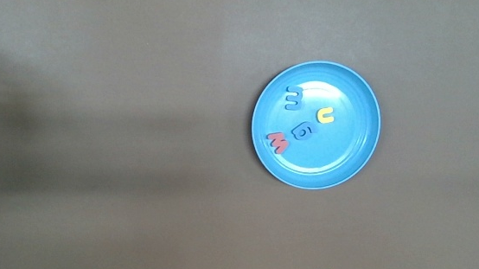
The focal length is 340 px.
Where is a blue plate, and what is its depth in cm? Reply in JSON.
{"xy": [316, 124], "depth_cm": 53.0}
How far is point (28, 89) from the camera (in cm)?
51.5
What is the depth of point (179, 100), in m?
0.522
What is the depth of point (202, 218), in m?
0.568
